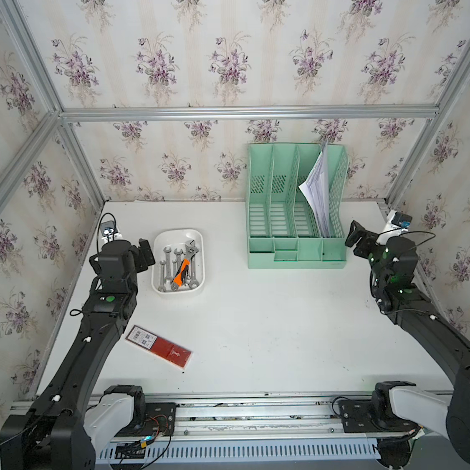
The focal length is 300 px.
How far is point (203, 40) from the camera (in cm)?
83.7
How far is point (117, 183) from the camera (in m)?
1.20
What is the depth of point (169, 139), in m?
1.07
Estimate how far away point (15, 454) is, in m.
0.38
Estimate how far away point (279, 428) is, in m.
0.74
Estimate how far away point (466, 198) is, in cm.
90.0
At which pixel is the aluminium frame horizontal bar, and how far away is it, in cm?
(115, 110), 97.4 cm
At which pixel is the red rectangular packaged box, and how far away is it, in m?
(178, 355), 0.832 m
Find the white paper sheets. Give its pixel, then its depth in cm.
(314, 185), 90.9 cm
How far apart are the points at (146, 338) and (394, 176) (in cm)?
106.6
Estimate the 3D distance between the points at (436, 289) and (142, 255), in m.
0.96
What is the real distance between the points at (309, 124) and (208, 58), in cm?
39.3
